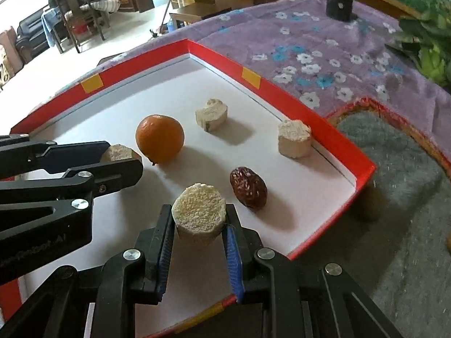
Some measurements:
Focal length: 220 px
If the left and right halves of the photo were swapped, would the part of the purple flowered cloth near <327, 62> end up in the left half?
yes
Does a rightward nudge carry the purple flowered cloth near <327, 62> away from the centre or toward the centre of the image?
away from the centre
